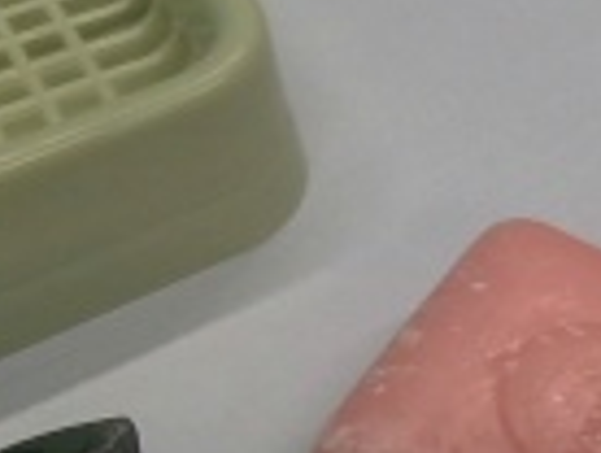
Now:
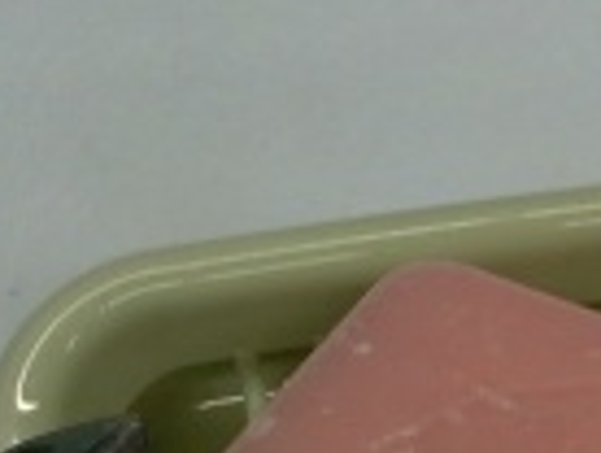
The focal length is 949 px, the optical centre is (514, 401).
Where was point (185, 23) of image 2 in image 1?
out of view
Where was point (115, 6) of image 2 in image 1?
out of view
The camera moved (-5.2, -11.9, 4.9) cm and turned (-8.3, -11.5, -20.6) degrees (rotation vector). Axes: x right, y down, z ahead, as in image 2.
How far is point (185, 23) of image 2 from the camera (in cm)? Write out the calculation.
Match in image 1: out of view, so can't triangulate
Depth ≈ 16.4 cm
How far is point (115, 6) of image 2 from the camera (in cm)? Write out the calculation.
Match in image 1: out of view, so can't triangulate
Depth ≈ 16.5 cm
